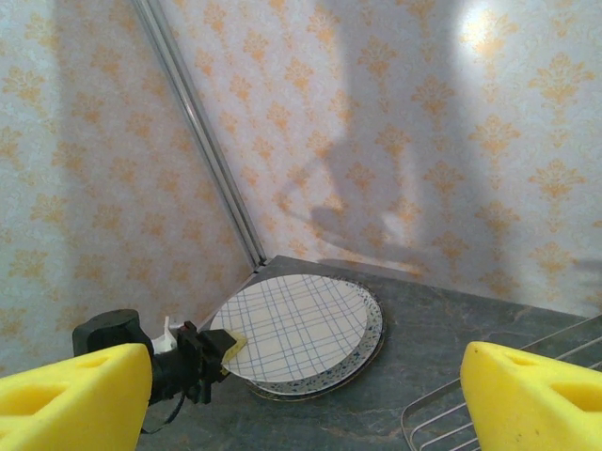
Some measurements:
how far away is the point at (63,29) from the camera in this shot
around 59.7 cm

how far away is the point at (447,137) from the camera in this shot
around 51.0 cm

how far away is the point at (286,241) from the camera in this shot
around 87.2 cm

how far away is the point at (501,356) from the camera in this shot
around 8.0 cm

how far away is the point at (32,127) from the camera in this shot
around 57.7 cm

